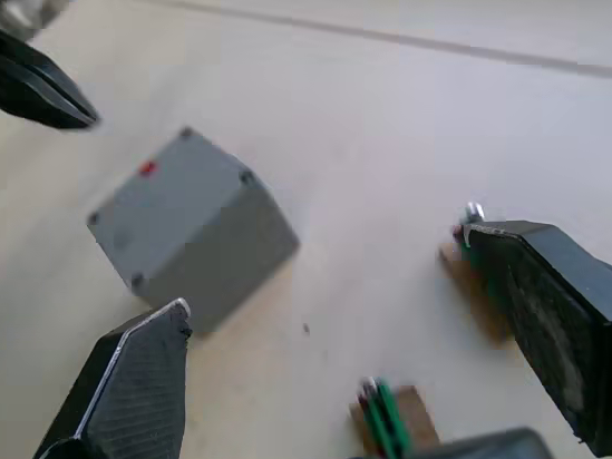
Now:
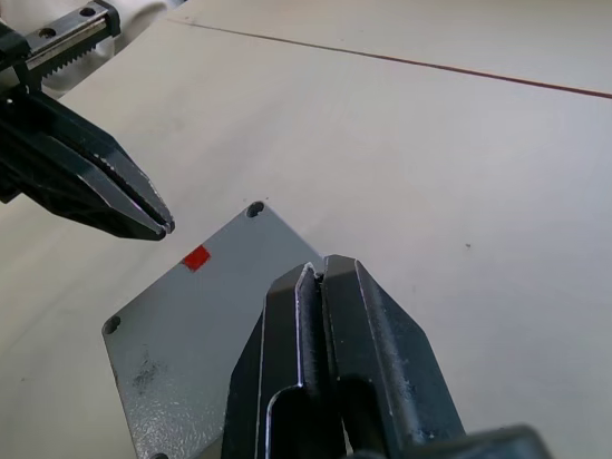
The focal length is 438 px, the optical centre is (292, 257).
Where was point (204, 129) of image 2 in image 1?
[165, 59]
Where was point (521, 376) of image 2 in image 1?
[387, 202]
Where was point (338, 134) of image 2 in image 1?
[275, 58]
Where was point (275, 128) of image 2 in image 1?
[225, 56]
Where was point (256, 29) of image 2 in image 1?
out of view
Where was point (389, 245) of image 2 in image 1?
[310, 134]
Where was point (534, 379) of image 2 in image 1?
[394, 203]
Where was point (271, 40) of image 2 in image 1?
out of view
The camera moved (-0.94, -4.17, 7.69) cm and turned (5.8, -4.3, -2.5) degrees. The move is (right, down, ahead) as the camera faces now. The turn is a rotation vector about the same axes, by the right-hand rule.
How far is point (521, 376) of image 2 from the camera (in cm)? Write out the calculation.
Match in image 1: (387, 202)
Lens distortion: small
Corrected for the turn = (387, 202) rotated by (-5.8, 4.3, 2.5) degrees = (423, 251)
Parallax in y = 251 − 376 = -125 px
Pixels from centre = 251 − 257 = -6 px
Depth = (focal length × move down − pixels from centre × move ahead) / parallax = (438 × (-4.17) − (-6) × 7.69) / (-125) = (-1826.46 − (-46.14)) / (-125) = -1780.32 / (-125) = 14.2 cm
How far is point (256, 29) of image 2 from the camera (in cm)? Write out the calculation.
Match in image 1: out of view, so can't triangulate
Depth ≈ 41.5 cm
